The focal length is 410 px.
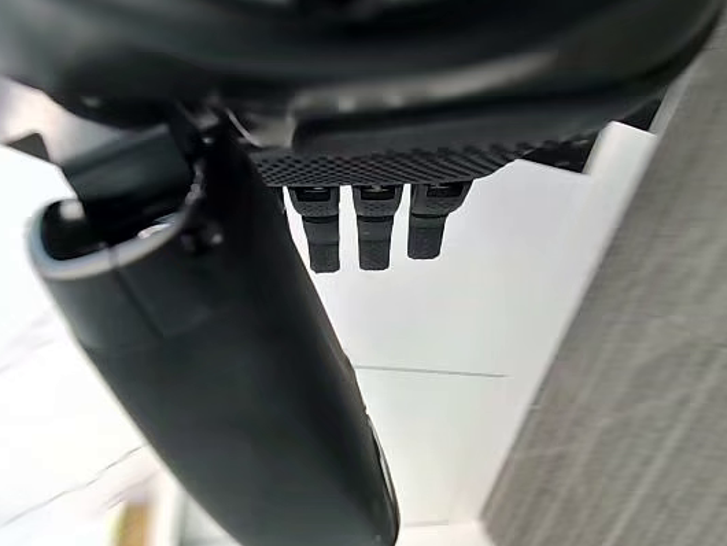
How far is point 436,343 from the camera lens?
0.819m

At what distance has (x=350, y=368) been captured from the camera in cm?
7.0

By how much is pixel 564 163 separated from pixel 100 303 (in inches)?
33.44

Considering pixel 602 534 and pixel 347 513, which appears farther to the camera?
pixel 602 534

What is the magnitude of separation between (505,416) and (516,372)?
11.7cm

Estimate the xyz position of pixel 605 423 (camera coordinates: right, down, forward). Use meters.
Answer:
(0.444, 0.278, 0.767)

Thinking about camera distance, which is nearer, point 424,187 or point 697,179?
point 424,187

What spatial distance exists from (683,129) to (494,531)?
0.909m

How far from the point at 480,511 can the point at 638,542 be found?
407mm

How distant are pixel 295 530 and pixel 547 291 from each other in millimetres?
892

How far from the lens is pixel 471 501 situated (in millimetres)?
1008

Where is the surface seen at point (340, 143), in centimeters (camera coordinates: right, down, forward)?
(-0.3, -1.8, 6.0)

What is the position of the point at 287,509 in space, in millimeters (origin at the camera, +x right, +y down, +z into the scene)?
(-11, 34, 57)

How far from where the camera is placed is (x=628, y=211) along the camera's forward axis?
793mm

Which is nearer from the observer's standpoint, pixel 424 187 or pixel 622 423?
pixel 424 187

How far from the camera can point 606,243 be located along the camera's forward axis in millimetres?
840

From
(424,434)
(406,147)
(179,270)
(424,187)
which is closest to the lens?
(179,270)

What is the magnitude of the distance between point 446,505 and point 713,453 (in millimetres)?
575

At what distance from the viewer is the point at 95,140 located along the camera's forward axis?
0.046 meters

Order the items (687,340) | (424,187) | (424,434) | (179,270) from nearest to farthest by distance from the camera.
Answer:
(179,270) → (424,187) → (687,340) → (424,434)

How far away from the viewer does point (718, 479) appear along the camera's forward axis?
1.964 feet

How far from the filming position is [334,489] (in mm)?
58

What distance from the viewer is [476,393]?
896 mm
